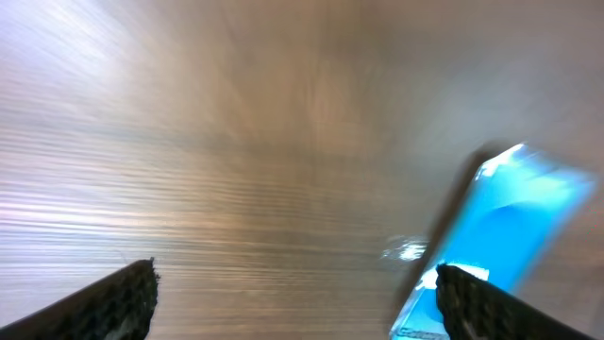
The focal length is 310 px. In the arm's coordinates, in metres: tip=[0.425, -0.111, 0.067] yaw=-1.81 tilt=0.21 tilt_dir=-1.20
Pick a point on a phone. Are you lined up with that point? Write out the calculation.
Phone: at (525, 192)
Going straight down, the gripper lands at: (277, 190)
Gap right in the image ≈ 0.149 m
Gap up in the image ≈ -0.008 m
Image right, in the arm's axes = (cos(yaw), sin(yaw)) = (cos(-1.81), sin(-1.81)) = (-0.237, -0.972)
Image up, in the arm's axes = (-sin(yaw), cos(yaw)) = (0.972, -0.237)
Move = gap right · image right + gap up · image up = 0.149 · (-0.237, -0.972) + (-0.008) · (0.972, -0.237) = (-0.043, -0.143) m
New position = tip + move = (0.425, -0.111) + (-0.043, -0.143) = (0.382, -0.254) m
Length of the move = √((-0.043)² + (-0.143)²) = 0.149 m
Lined up (within 0.02 m)? 0.149 ≥ 0.02, so no
